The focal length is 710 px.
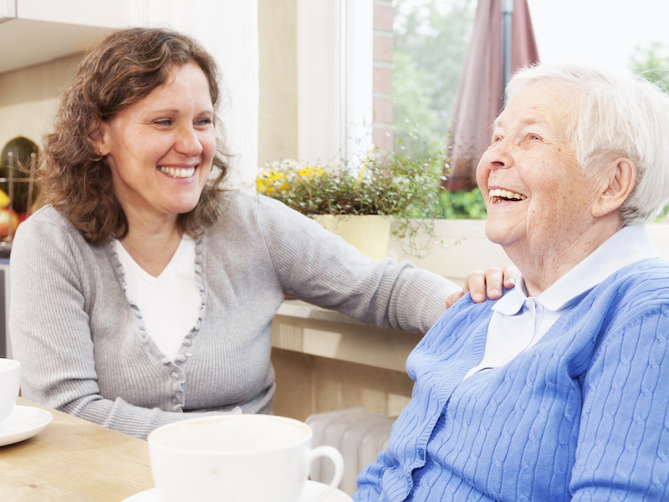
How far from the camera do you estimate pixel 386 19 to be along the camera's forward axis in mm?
2218

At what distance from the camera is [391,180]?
5.74ft

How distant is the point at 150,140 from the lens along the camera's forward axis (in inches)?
57.7

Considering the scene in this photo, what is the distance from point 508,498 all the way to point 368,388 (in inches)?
48.4

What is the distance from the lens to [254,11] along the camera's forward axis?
2.02 m

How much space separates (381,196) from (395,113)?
51 centimetres

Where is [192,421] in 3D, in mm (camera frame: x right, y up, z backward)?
(-106, -128, -535)

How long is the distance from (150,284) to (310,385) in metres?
0.87

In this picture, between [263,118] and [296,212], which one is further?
[263,118]

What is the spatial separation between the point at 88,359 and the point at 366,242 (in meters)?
0.73

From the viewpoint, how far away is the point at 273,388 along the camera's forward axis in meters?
1.60

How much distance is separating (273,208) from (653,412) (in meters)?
1.05

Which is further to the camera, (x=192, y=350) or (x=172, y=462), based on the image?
(x=192, y=350)

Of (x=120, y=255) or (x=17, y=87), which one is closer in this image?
(x=120, y=255)

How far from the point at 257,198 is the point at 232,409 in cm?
48

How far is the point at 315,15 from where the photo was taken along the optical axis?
2.33m

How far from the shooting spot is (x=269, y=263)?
1.57 metres

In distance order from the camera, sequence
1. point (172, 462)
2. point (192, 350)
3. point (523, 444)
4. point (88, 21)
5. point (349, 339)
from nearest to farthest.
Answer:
point (172, 462)
point (523, 444)
point (192, 350)
point (349, 339)
point (88, 21)

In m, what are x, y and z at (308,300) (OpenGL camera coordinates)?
(-0.06, -0.11, -1.63)

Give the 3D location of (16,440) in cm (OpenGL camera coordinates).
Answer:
(-34, -20, -76)

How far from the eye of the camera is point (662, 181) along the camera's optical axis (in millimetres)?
889

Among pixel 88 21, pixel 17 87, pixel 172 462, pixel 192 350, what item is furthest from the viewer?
pixel 17 87

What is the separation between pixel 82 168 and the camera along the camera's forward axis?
60.7 inches
